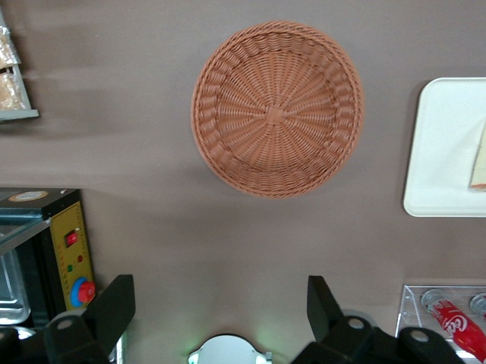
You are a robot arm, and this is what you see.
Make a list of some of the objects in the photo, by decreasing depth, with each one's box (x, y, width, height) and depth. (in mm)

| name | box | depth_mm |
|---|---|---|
| clear plastic bin | [396, 285, 90, 79] | 666 |
| white rectangular tray | [403, 77, 83, 140] | 545 |
| gray rack | [0, 8, 39, 115] | 542 |
| round wicker basket | [191, 21, 173, 177] | 537 |
| red Coca-Cola bottle | [421, 289, 65, 75] | 532 |

